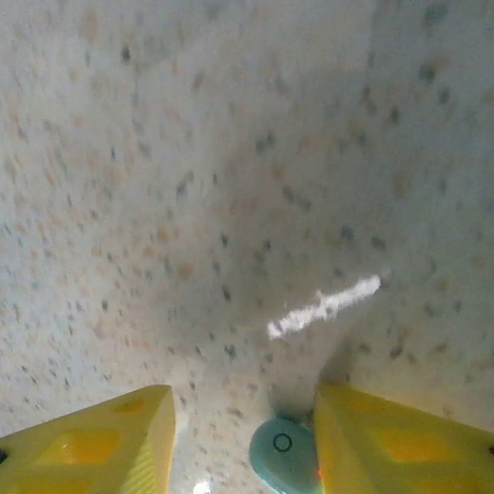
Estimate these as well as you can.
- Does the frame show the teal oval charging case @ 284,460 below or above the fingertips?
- In the frame, the teal oval charging case @ 284,460 is below the fingertips.
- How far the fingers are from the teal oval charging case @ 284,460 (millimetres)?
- The teal oval charging case @ 284,460 is 16 mm away.
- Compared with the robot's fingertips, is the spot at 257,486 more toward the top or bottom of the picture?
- The spot at 257,486 is closer to the bottom edge than the robot's fingertips.
